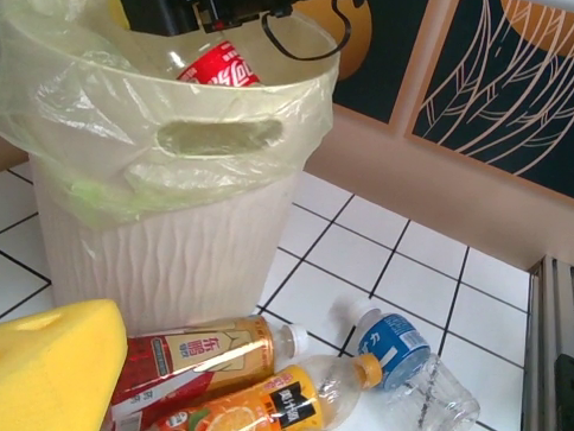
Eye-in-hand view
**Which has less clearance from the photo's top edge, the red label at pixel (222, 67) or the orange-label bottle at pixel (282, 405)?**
the red label

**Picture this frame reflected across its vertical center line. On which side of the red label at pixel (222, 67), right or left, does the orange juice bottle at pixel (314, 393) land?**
left

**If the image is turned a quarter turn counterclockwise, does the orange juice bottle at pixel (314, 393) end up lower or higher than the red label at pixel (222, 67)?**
higher

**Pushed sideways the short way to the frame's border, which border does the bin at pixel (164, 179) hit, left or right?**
left

